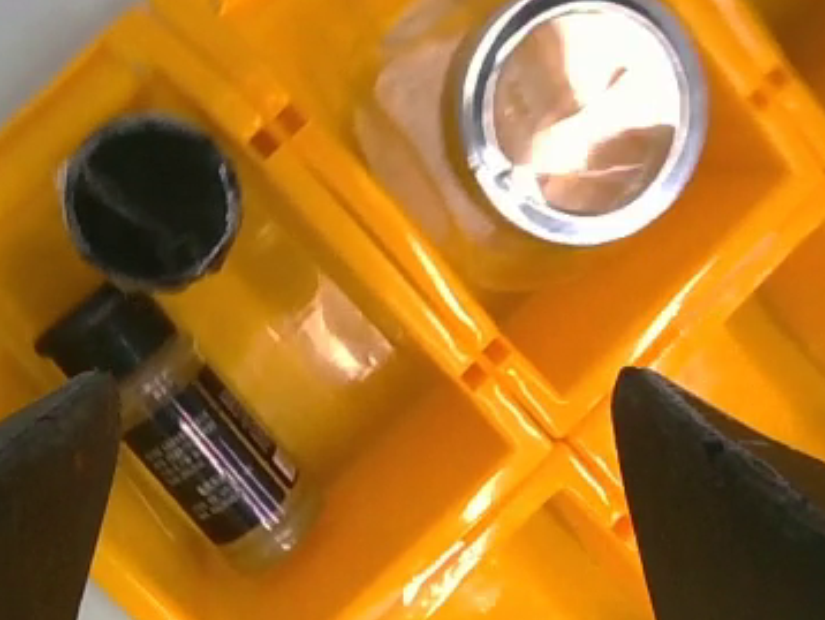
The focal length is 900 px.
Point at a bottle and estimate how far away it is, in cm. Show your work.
Position in the image: (194, 436)
Endpoints: (79, 305), (293, 546)
Apparent span = sqrt((293 - 79)**2 + (546 - 305)**2) = 322 px
Real span ~ 10.6 cm
Depth = focal length * real span / apparent span = 900 * 10.6 / 322 = 29.6 cm
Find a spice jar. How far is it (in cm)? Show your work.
Position in the image: (533, 118)
Endpoints: (412, 215), (660, 5)
Apparent span = sqrt((660 - 412)**2 + (215 - 5)**2) = 325 px
Real span ~ 8.7 cm
Depth = focal length * real span / apparent span = 900 * 8.7 / 325 = 24.1 cm
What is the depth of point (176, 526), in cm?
28.9
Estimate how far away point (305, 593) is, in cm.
28.2
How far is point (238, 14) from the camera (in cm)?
27.3
